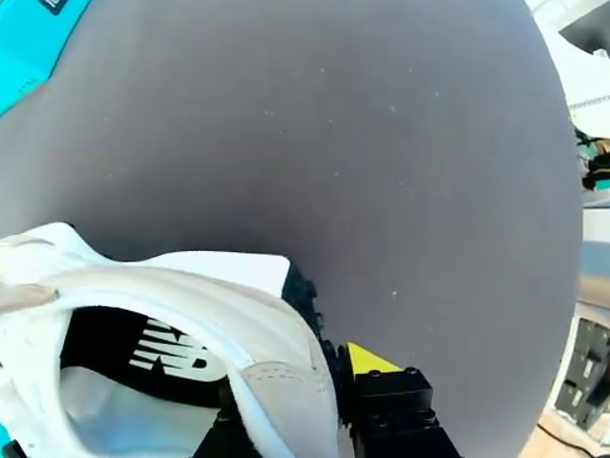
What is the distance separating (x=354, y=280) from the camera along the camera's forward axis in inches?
6.92

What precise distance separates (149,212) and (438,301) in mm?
225

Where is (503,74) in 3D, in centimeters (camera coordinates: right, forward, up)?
(19.7, 17.9, 16.4)

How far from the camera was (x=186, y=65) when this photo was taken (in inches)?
6.72

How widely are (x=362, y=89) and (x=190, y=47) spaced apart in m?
0.149

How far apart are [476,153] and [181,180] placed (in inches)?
8.96

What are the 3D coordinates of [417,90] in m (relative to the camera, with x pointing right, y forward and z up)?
(0.086, 0.176, 0.111)

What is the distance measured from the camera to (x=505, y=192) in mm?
180

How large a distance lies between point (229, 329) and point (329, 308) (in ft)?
0.361

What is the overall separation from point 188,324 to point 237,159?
12.4 centimetres

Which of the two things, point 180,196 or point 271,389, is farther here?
point 180,196

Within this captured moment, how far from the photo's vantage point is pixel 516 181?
7.09 inches

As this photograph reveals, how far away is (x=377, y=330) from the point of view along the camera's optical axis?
0.177m

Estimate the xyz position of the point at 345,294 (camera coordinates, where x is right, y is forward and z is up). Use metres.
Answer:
(0.028, 0.176, -0.044)

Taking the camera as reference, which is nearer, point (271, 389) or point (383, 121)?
point (271, 389)

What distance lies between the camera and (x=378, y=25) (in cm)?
17.5

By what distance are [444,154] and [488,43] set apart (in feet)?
0.550

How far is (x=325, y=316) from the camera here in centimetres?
17.5

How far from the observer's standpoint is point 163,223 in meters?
0.171

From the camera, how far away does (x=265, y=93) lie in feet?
0.567

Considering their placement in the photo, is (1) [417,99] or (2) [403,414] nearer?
(2) [403,414]
